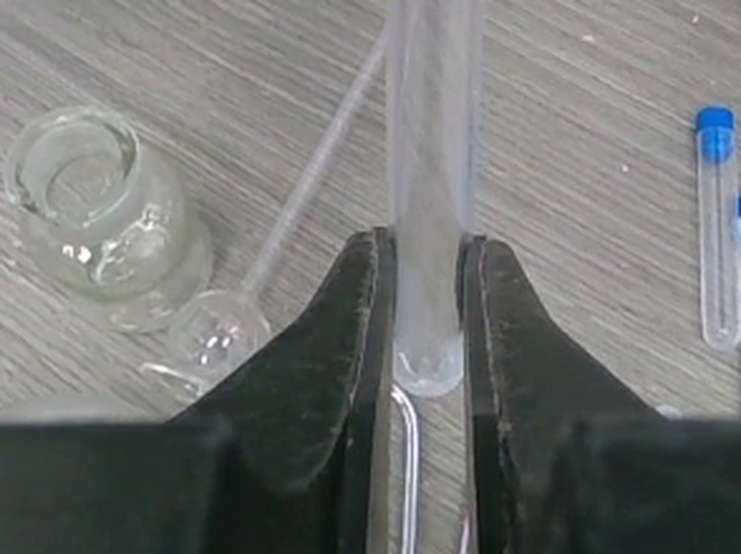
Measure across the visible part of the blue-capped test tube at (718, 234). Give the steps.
Actual size ≈ 8.2 cm
Edges: (714, 106), (722, 348)
Apparent size = √((722 − 714)² + (348 − 106)²) = 242 px
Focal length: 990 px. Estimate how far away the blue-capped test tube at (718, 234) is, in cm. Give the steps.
Depth = focal length × actual size / apparent size = 990 × 8.2 / 242 = 33.5 cm
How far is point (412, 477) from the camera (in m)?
0.294
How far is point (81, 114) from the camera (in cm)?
25.9
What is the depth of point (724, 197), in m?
0.338
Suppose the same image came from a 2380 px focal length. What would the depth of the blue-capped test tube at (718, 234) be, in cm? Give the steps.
Depth = focal length × actual size / apparent size = 2380 × 8.2 / 242 = 80.6 cm
